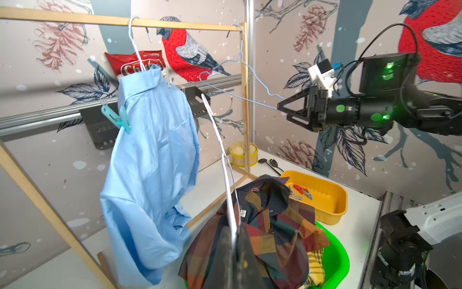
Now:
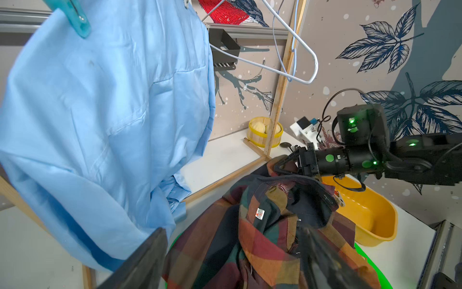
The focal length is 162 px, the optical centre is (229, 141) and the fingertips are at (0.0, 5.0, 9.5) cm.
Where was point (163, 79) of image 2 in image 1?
[162, 138]
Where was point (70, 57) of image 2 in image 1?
[126, 146]
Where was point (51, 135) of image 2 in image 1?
[124, 185]
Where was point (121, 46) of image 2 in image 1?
[144, 130]
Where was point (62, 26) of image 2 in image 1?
[123, 133]
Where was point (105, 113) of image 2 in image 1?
[140, 168]
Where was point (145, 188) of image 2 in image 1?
[160, 215]
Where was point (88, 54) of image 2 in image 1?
[131, 141]
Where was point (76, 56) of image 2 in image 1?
[128, 144]
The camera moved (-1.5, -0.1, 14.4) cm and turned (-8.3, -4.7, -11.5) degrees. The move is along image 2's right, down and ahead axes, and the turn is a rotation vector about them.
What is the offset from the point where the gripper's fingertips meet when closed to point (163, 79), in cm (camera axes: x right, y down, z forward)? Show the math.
Same point in image 1: (162, 138)
Lens distortion: small, but non-square pixels can throw off triangulation
Estimated depth ≈ 26.3 cm
Right of the camera ≈ -10.8 cm
Down from the camera ≈ -9.4 cm
From the fingertips = (right, down, depth) - fingertips = (-10.8, -9.4, 26.3) - (0.0, 5.0, 9.5) = (-10.8, -14.4, 16.8) cm
Would closing now pinch that exact spot? no
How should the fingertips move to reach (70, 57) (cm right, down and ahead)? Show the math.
Same point in image 1: (126, 146)
Lens distortion: small
Corrected for the turn = (126, 146) rotated by (8.3, 4.7, 11.5) degrees = (146, 104)
Parallax in x = 146 - 70 = 76 px
Pixels from centre = 146 - 229 = -83 px
Depth = (focal length · move right - pixels from centre · move ahead) / parallax = (162 · (-1.5) - (-83) · 14.4) / 76 = (-243 - (-1195.2)) / 76 = 952.2 / 76 = 12.5 cm
Right of the camera ≈ -12.3 cm
Down from the camera ≈ -6.1 cm
From the fingertips = (right, down, depth) - fingertips = (-12.3, -6.1, 12.5) - (0.0, 5.0, 9.5) = (-12.3, -11.1, 3.0) cm
Would closing now pinch that exact spot? no
